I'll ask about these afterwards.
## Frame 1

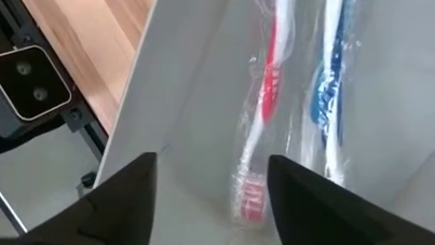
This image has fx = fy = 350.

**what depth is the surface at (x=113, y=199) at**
7.2 cm

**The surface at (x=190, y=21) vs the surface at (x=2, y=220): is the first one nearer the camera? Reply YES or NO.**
YES

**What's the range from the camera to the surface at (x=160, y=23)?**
12.3 cm

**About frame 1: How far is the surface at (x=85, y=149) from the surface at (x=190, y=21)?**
13.9 cm

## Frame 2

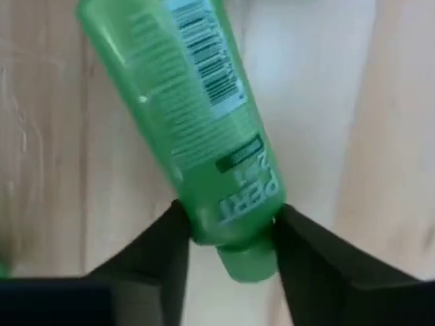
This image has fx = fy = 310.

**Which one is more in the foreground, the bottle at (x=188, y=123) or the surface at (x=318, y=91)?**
the bottle at (x=188, y=123)

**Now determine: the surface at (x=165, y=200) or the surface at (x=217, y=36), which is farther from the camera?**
the surface at (x=165, y=200)

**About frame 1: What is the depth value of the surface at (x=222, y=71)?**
20.0 cm

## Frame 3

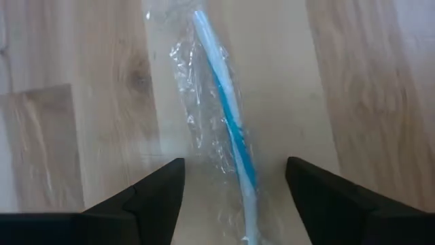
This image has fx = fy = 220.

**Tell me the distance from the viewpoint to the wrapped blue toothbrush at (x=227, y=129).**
10.9 cm

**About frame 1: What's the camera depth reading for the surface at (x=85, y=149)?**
24.5 cm

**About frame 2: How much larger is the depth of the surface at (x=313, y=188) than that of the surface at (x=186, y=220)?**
3.2 cm

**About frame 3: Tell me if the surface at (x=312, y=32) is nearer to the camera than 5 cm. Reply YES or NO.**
NO

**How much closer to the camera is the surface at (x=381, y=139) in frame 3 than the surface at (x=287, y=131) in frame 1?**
9.5 cm

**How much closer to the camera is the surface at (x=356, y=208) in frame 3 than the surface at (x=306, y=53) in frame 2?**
4.9 cm

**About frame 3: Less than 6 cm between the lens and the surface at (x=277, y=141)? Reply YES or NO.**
NO

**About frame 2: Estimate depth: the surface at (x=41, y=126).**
10.5 cm

